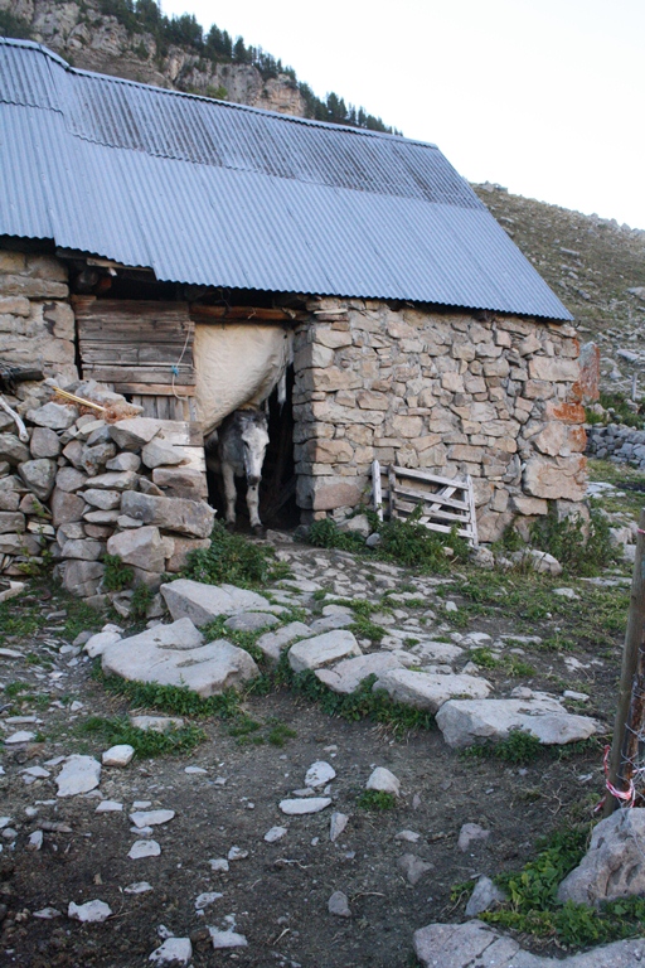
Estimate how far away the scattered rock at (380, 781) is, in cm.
383.8
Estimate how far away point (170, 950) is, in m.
2.811
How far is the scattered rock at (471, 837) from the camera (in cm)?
338.9
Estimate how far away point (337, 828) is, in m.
3.582
